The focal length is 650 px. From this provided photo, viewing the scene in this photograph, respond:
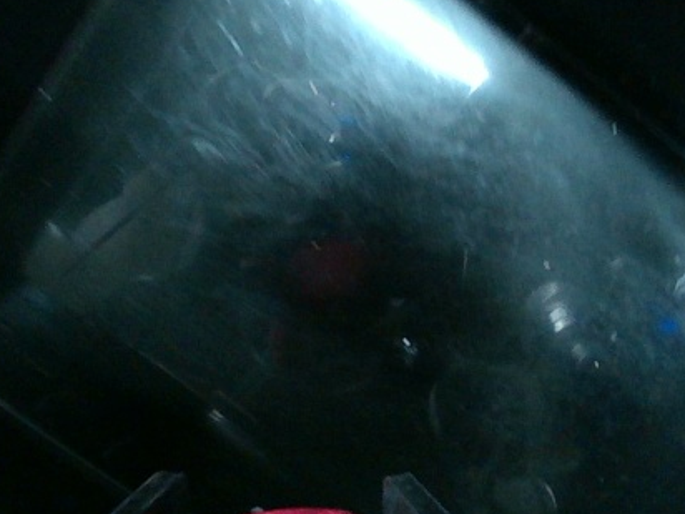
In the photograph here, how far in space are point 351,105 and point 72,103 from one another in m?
0.092

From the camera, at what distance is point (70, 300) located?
0.227 metres

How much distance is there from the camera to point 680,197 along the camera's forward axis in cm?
21.0

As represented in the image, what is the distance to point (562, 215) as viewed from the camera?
21.4cm

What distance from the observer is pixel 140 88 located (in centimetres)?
20.7

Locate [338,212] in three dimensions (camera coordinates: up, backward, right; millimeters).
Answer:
(15, -215, -1)

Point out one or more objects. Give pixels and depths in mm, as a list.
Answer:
- glossy box floor [458, 228]: 216 mm

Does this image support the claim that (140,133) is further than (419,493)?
Yes

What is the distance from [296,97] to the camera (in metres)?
0.205

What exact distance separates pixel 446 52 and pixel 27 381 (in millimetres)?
189

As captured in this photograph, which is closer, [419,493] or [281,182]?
[419,493]

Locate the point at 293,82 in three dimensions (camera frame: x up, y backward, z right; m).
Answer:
(0.055, -0.204, -0.016)

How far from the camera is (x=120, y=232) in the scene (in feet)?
0.720

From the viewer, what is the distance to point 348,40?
0.657 feet

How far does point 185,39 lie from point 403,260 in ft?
0.330

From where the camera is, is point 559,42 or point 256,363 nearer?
point 559,42

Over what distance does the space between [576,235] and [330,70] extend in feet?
0.320

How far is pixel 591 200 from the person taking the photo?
0.213 meters
